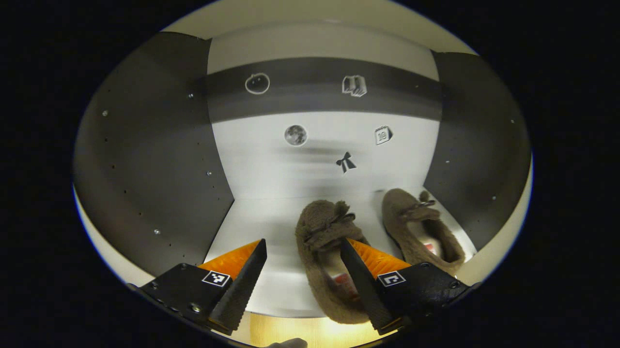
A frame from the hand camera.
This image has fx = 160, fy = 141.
depth of the surface at (206,122)
(Unit: mm)

Roughly 209 mm

Identify whichever of the surface at (435,188) and the surface at (263,105) lies farther from the camera.

The surface at (435,188)

What's the camera's distance to the surface at (291,276)? (Unit: mm)

Roughly 171 mm

